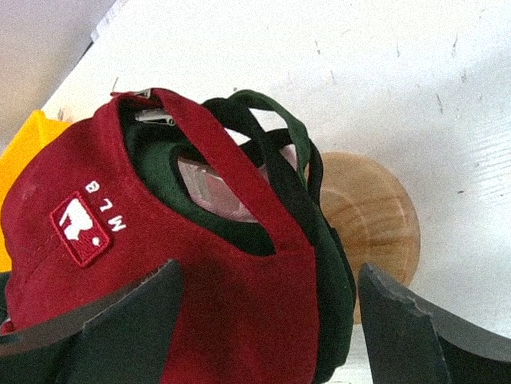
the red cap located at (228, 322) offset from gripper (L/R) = 1.7 centimeters to the left
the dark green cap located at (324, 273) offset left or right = 2.4 centimeters to the right
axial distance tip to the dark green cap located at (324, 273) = 1.7 centimeters
